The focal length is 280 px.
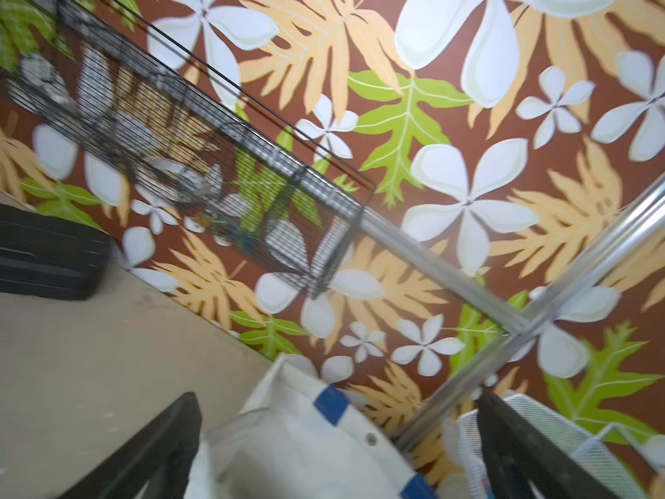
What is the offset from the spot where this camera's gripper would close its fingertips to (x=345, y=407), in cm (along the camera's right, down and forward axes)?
(1.5, 13.5, 25.8)

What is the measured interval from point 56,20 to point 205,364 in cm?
59.5

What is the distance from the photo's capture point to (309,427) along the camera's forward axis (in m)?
0.362

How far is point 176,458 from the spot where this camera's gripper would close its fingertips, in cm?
5.1

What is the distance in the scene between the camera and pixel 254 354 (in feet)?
2.051

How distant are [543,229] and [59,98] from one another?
882 mm

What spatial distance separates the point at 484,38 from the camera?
38.6 centimetres

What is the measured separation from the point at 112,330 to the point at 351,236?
454 millimetres

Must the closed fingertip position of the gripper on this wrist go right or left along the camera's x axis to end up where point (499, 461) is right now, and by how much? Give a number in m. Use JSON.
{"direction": "right", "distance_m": 0.048}

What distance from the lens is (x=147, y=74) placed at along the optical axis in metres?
0.459

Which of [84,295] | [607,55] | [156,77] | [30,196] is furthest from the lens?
[30,196]

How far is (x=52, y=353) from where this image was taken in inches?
16.97

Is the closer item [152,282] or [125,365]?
[125,365]

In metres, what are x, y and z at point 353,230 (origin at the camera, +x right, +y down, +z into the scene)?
(0.039, -0.033, 0.508)

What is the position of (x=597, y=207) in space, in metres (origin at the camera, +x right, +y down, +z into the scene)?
(0.431, -0.063, 0.445)

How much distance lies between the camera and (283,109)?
18.12 inches

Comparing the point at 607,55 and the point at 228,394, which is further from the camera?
the point at 228,394

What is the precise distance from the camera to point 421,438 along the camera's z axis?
632 millimetres

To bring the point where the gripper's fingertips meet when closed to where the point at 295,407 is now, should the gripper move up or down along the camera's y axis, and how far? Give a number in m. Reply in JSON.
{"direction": "down", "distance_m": 0.140}

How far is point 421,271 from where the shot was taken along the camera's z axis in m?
0.529

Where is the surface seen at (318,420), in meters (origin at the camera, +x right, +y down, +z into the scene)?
(-0.018, 0.204, 0.360)

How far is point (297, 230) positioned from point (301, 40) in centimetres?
28.4

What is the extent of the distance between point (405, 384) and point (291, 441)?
34.3 cm

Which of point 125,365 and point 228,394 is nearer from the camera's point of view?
point 125,365

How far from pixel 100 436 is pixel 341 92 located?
57.8 centimetres

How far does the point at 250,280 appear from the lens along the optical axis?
0.596 m

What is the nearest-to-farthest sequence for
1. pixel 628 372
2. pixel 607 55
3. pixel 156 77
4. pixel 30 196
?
pixel 628 372 < pixel 607 55 < pixel 156 77 < pixel 30 196
